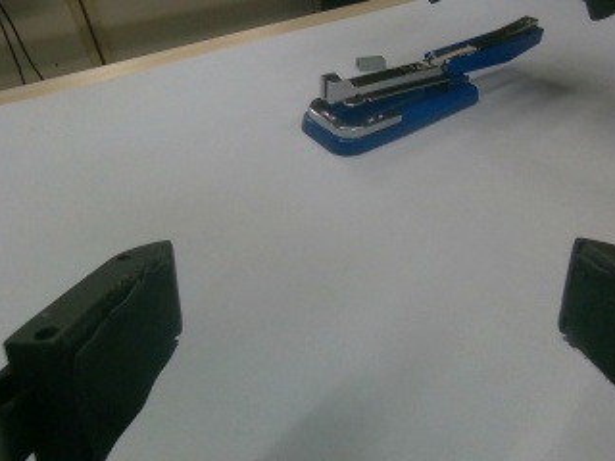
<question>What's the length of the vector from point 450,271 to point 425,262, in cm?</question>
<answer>1.2cm.</answer>
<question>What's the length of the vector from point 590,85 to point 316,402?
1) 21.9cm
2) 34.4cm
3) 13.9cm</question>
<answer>2</answer>
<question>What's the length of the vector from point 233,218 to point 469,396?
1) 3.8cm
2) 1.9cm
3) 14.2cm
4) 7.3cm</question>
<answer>3</answer>
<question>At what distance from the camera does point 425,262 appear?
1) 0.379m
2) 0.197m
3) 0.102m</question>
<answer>2</answer>
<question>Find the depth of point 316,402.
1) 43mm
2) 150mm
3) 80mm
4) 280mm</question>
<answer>2</answer>
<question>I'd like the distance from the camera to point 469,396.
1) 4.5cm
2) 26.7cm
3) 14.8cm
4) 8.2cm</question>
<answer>3</answer>
